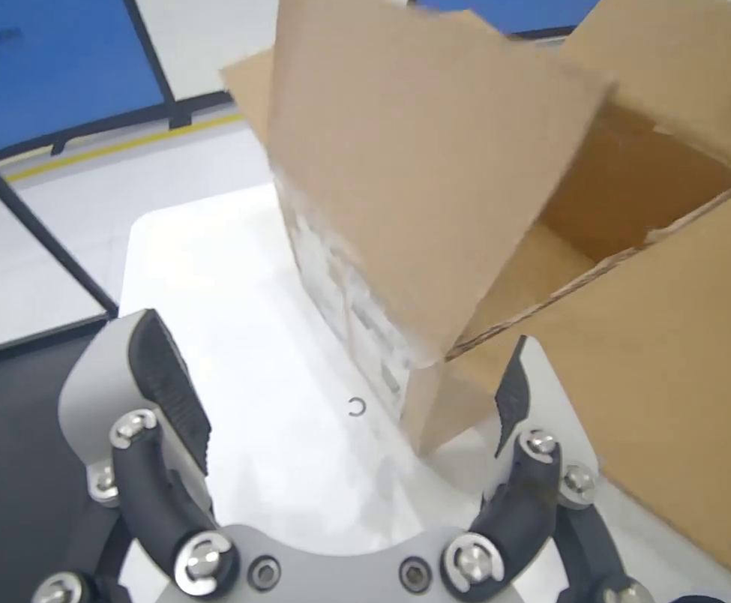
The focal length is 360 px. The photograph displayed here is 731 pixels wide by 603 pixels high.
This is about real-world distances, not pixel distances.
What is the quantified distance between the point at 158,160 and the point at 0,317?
1.099 metres

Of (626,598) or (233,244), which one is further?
(233,244)

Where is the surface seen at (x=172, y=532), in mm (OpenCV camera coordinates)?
(-37, 44, 62)

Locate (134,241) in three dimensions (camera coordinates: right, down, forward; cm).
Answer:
(-32.5, -8.7, 48.1)

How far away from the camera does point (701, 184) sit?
309 mm

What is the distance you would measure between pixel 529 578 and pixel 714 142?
369mm

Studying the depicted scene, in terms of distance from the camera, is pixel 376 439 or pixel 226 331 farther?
pixel 226 331

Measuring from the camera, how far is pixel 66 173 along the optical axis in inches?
72.37

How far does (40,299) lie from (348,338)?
153.3 centimetres

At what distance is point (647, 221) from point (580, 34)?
0.668 ft

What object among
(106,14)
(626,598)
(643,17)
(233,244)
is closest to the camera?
(626,598)

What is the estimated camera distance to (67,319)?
1171 mm

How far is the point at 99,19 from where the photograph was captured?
5.410 feet

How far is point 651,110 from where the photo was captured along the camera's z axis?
12.77 inches

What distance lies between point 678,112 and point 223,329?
1.544 feet

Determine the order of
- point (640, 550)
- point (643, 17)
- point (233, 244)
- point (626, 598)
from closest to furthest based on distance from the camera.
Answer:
point (626, 598), point (640, 550), point (643, 17), point (233, 244)

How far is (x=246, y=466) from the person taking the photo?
11.54 inches

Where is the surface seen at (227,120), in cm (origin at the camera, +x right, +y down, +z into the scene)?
(-81.6, -107.6, 209.8)

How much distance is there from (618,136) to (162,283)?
0.516 m

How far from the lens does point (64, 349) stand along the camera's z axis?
2.170ft

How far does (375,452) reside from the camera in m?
0.300

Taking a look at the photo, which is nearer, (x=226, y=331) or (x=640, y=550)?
(x=640, y=550)

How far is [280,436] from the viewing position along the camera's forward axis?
1.015 ft
